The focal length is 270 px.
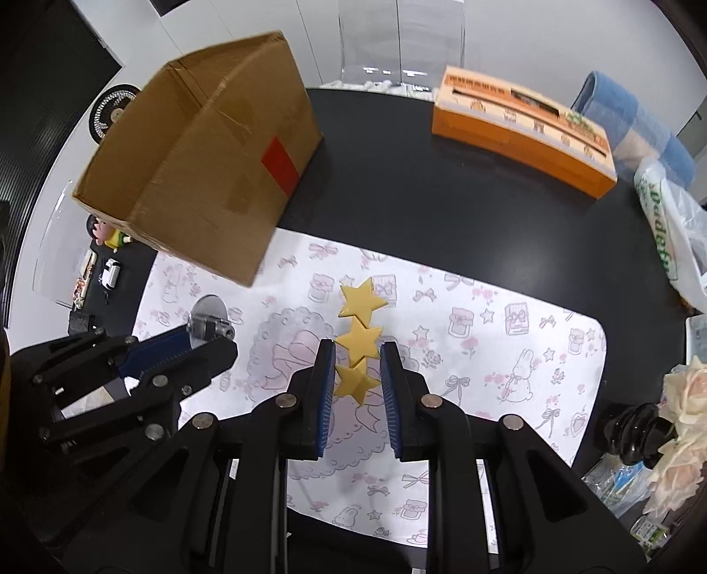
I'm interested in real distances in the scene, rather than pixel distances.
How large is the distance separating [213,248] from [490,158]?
43.5 centimetres

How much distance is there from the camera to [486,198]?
366 millimetres

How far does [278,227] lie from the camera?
1.312 ft

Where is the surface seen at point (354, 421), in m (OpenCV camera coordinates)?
(-0.001, 0.181, 0.317)

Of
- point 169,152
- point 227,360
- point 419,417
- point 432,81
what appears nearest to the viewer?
point 419,417

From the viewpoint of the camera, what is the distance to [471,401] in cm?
30.1

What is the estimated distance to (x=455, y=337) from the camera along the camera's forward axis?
0.325m

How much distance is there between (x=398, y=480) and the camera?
28.6cm

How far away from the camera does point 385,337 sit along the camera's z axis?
0.338 metres

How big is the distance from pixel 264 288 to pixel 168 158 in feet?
0.770

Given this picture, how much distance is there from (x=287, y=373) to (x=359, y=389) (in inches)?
9.95

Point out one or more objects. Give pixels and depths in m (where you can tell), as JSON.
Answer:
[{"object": "open cardboard box", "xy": [212, 168], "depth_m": 0.234}, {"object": "disc", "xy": [208, 309], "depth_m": 0.133}, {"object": "black vase", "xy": [636, 433]}, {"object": "mat", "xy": [486, 353], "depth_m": 0.313}, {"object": "orange carton", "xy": [522, 124], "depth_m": 0.314}]

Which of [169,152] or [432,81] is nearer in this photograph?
[169,152]

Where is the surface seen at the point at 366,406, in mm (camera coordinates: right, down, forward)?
(14, 160, 319)

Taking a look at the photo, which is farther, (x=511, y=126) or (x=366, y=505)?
(x=511, y=126)

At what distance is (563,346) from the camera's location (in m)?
0.295

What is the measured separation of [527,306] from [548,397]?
0.447 ft

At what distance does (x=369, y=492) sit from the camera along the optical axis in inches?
11.28
